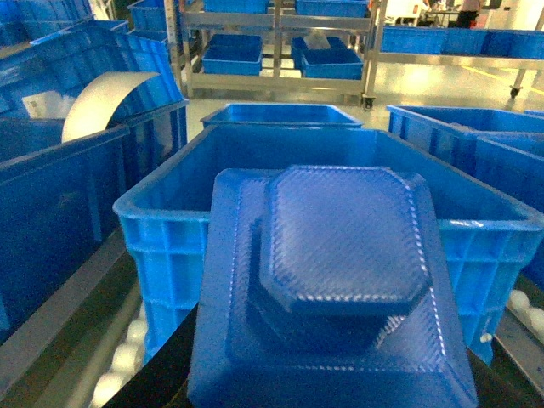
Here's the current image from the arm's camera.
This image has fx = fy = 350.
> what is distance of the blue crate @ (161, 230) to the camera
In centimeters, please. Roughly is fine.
24
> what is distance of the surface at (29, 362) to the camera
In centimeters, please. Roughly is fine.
30
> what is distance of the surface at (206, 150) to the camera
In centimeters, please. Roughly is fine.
52
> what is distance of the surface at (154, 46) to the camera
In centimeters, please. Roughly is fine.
85
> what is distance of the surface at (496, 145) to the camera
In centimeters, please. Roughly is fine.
54
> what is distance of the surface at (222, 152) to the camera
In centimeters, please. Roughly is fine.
64
